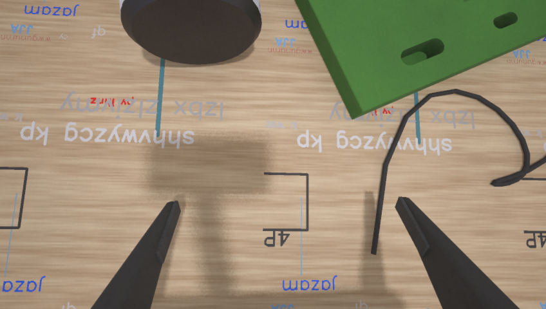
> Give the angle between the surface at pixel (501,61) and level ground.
0 deg.
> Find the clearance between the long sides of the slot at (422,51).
0.4 inches.
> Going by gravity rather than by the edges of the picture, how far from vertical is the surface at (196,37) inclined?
0 deg.
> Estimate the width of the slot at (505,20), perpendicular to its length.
0.3 inches.
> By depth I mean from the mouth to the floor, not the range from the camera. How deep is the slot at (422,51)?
0.6 inches.
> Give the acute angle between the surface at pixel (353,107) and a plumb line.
0 deg.
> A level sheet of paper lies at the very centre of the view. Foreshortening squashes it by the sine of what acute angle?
82 deg.
